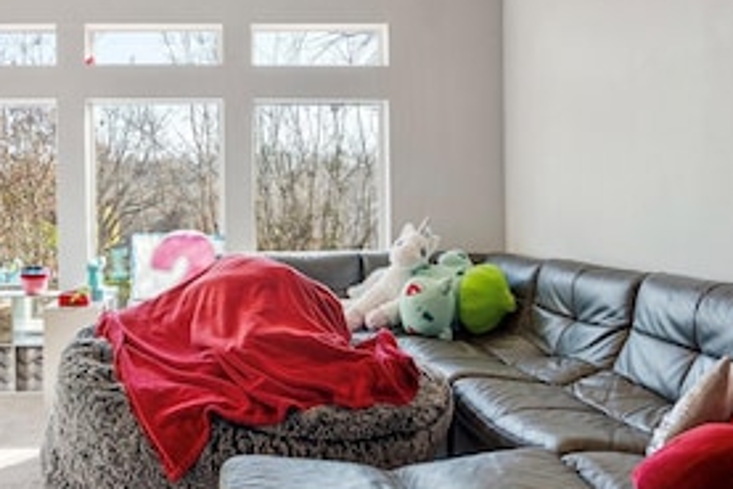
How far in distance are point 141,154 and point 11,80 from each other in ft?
3.19

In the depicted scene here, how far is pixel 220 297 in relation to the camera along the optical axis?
2.93 metres

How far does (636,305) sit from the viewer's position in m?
3.38

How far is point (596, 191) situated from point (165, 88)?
2653mm

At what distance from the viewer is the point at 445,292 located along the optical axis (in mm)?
4068

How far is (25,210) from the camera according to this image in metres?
4.83

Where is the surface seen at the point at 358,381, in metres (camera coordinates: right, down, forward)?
(-0.05, 0.46, 2.69)

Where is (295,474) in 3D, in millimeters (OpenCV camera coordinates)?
(-196, 580, 1990)

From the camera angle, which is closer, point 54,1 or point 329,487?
point 329,487

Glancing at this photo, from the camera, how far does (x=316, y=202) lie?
17.3ft

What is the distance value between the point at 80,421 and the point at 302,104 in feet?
10.1

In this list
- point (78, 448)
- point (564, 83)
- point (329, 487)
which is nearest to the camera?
point (329, 487)

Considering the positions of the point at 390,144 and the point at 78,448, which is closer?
the point at 78,448

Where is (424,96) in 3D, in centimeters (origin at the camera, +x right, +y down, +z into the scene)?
(34, -99, 527)

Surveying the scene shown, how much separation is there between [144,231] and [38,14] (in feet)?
5.20

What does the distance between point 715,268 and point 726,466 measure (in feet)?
5.63

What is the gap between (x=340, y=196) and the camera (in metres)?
5.31

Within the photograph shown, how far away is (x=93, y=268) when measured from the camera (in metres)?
4.65

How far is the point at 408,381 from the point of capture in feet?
9.19

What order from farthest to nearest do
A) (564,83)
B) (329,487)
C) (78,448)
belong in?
1. (564,83)
2. (78,448)
3. (329,487)

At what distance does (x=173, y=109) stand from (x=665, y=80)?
2.91 m

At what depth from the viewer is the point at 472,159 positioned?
539 cm

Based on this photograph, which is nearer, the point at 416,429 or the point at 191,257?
the point at 416,429
